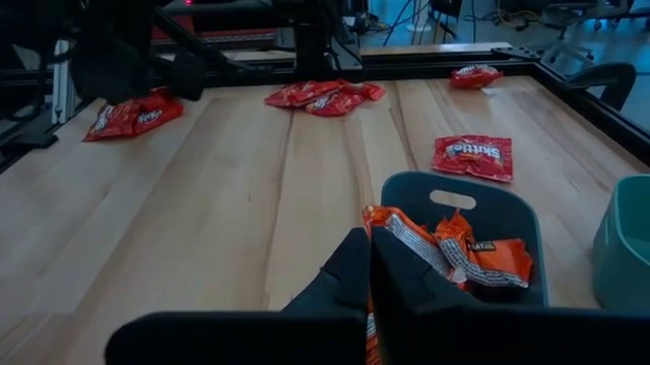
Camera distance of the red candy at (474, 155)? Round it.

It's about 35 cm away.

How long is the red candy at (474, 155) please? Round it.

8 cm.

